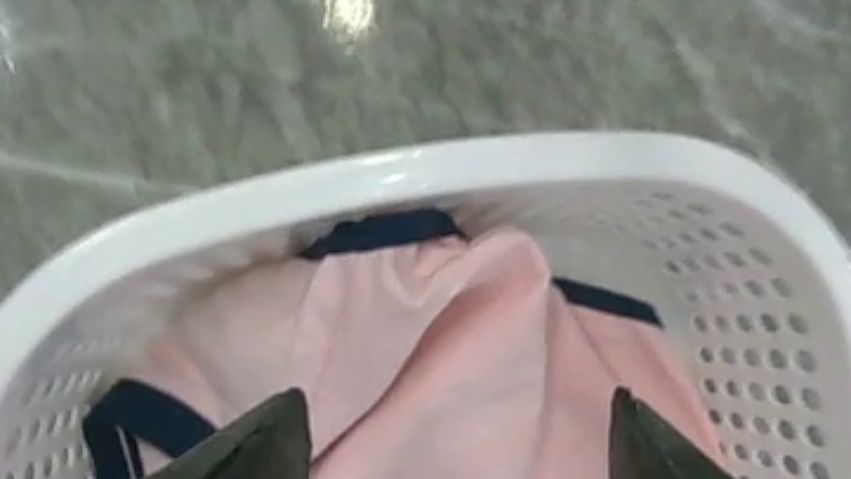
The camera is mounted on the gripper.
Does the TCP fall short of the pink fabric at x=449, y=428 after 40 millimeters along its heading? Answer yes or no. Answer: Yes.
